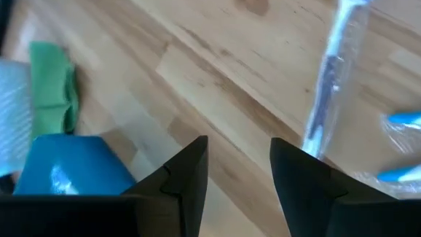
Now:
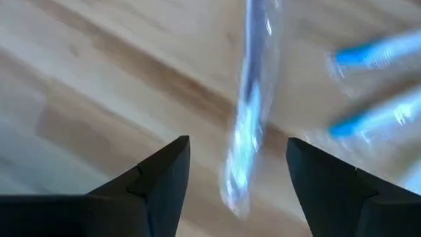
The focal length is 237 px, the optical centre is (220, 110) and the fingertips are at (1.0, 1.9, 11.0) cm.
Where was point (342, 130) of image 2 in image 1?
[390, 177]
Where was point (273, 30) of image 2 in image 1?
[339, 90]
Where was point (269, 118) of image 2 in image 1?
[326, 154]
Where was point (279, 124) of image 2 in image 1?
[335, 162]
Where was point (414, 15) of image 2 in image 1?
out of view
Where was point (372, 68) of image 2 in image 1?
out of view
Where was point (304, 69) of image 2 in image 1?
[361, 123]
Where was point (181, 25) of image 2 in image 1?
[273, 78]
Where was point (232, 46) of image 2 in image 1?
[307, 98]
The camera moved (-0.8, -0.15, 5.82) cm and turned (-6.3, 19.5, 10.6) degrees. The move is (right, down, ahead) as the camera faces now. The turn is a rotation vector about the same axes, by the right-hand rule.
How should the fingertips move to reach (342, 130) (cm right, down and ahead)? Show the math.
Same point in image 1: (390, 177)
Lens distortion: small
Without the rotation = (390, 177) rotated by (6.3, -19.5, -10.6) degrees = (292, 121)
Parallax in x = 292 - 342 = -50 px
Pixels from centre = 292 - 220 = 72 px
Depth = (focal length * move right - pixels from centre * move ahead) / parallax = (237 * (-0.8) - 72 * 5.82) / (-50) = (-189.6 - 419.04) / (-50) = -608.64 / (-50) = 12.2 cm
Right of the camera = (x - centre x) * depth / focal length = (342 - 220) * 12.2 / 237 = 6.3 cm
Down from the camera = (y - centre y) * depth / focal length = (130 - 110) * 12.2 / 237 = 1.0 cm
From the fingertips = (right, down, depth) - fingertips = (6.3, 1.0, 12.2) - (1.0, 1.9, 11.0) = (5.3, -0.9, 1.2) cm
Between the fingers? no
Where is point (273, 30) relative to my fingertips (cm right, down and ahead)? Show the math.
Same point in image 1: (339, 90)
Lens distortion: small
Without the rotation = (339, 90) rotated by (6.3, -19.5, -10.6) degrees = (244, 54)
Parallax in x = 244 - 273 = -29 px
Pixels from centre = 244 - 220 = 24 px
Depth = (focal length * move right - pixels from centre * move ahead) / parallax = (237 * (-0.8) - 24 * 5.82) / (-29) = (-189.6 - 139.68) / (-29) = -329.28 / (-29) = 11.4 cm
Right of the camera = (x - centre x) * depth / focal length = (273 - 220) * 11.4 / 237 = 2.5 cm
Down from the camera = (y - centre y) * depth / focal length = (30 - 110) * 11.4 / 237 = -3.8 cm
From the fingertips = (right, down, depth) - fingertips = (2.5, -3.8, 11.4) - (1.0, 1.9, 11.0) = (1.5, -5.7, 0.4) cm
Between the fingers? no
